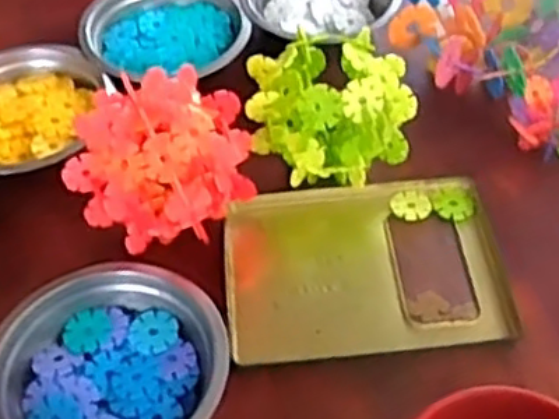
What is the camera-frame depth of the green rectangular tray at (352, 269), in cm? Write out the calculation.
Edges: (225, 284), (501, 256)
True span across the view ≈ 20.1 cm
Span in pixels = √((501 − 225)² + (284 − 256)²) = 277 px
Focal length ≈ 860 px
Depth = focal length × true span ÷ span in pixels = 860 × 20.1 ÷ 277 = 62.4 cm
